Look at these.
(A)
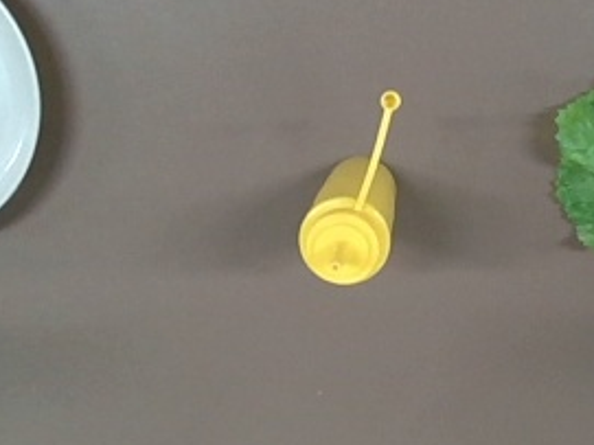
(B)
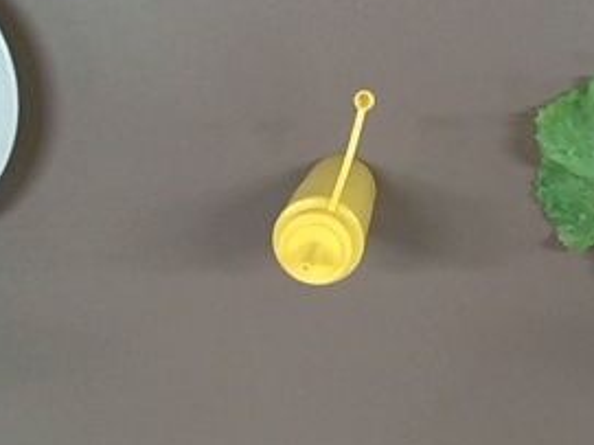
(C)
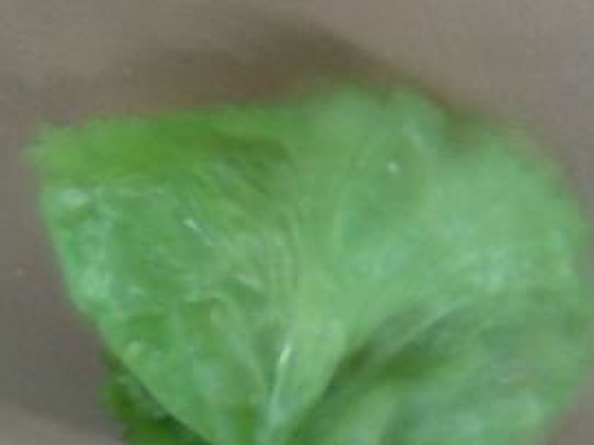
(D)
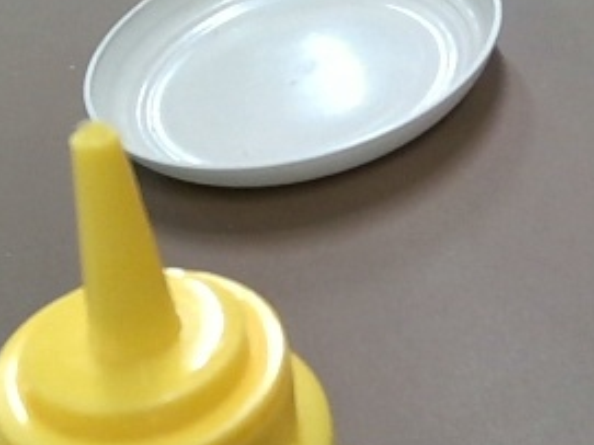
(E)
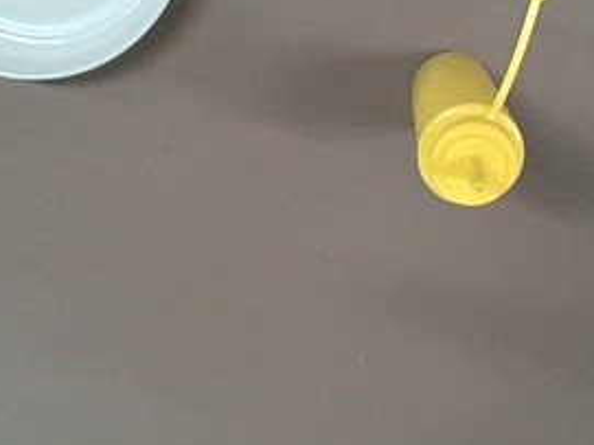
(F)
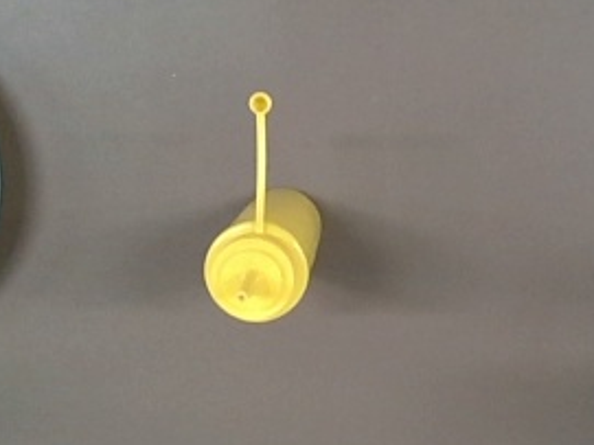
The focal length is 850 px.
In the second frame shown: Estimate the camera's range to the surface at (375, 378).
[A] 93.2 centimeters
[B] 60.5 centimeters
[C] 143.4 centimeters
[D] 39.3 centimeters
B
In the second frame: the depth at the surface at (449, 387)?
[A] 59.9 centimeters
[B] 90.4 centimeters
A
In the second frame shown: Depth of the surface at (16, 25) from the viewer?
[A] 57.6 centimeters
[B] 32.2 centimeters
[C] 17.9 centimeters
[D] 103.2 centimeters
A
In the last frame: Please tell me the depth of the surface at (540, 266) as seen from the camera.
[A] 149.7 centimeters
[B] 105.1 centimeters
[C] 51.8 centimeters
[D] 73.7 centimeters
C
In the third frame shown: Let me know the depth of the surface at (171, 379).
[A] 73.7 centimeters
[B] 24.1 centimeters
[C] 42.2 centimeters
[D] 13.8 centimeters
D
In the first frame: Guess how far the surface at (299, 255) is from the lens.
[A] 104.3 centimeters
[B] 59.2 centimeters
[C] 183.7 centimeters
B
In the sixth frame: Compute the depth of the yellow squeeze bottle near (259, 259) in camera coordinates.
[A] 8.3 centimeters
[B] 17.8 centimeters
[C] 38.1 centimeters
C
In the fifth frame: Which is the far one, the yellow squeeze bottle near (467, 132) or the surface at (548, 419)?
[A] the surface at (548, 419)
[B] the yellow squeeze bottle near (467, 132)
A
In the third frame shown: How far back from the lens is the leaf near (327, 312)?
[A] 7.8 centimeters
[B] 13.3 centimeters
B
